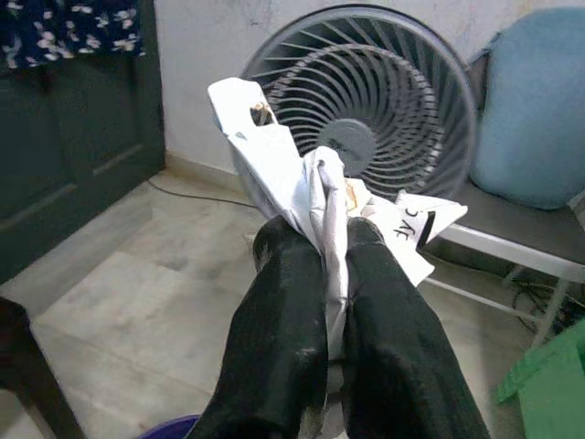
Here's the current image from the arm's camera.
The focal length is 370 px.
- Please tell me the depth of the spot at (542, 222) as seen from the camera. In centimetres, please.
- Maybe 82 cm.
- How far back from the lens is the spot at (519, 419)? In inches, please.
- I'd say 33 in.
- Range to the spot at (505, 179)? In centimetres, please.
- Close to 88 cm.
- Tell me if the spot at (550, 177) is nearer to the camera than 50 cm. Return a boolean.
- False
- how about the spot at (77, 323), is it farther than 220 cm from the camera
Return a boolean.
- False
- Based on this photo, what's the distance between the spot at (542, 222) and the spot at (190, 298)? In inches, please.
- My estimate is 34 in.
